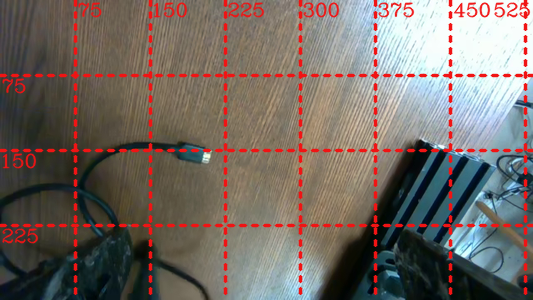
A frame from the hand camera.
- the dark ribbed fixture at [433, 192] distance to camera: 24 cm
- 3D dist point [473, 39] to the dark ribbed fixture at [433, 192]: 13 cm
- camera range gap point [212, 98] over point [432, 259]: 15 cm
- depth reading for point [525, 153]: 115 cm
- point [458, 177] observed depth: 23 cm
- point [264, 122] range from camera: 23 cm
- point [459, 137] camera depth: 24 cm
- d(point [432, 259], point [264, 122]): 17 cm
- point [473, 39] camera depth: 21 cm
